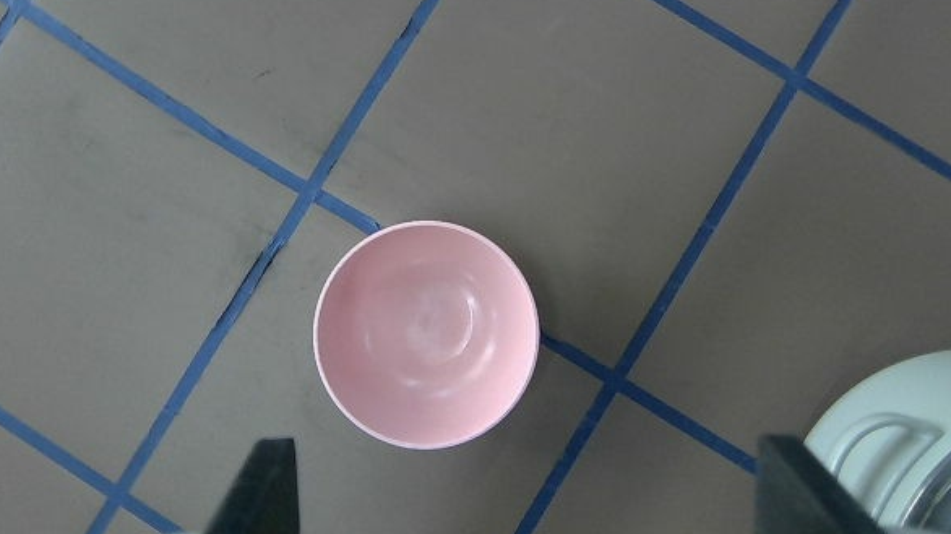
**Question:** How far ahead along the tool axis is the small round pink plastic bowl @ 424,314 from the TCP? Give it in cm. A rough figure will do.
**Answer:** 33 centimetres

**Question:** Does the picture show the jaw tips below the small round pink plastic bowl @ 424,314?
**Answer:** yes

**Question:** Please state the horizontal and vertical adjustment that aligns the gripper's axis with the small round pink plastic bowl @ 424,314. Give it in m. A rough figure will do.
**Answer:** left by 0.04 metres / down by 0.06 metres

